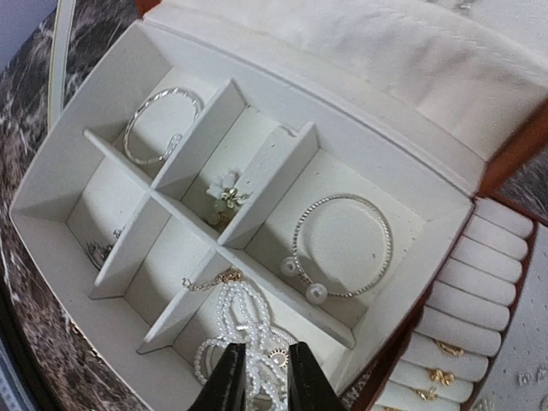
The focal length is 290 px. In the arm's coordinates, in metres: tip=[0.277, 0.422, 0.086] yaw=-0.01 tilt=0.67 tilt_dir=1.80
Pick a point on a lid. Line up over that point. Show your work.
Lid: at (440, 83)
Where the gripper would land: (290, 318)
Error right in the image ≈ 0.070 m
Error up in the image ≈ 0.097 m
Image right, in the arm's axes = (cos(yaw), sin(yaw)) = (cos(-0.01), sin(-0.01)) = (1.000, -0.010)
Image up, in the arm's axes = (-sin(yaw), cos(yaw)) = (0.010, 1.000)
Move = error right × image right + error up × image up = 0.070 × (1.000, -0.010) + 0.097 × (0.010, 1.000) = (0.071, 0.096) m
Target = tip + move = (0.277, 0.422) + (0.071, 0.096) = (0.348, 0.518) m
Distance to move = √(0.071² + 0.096²) = 0.119 m
Lined up to begin with (within 0.02 m)? 0.119 ≥ 0.02, so no
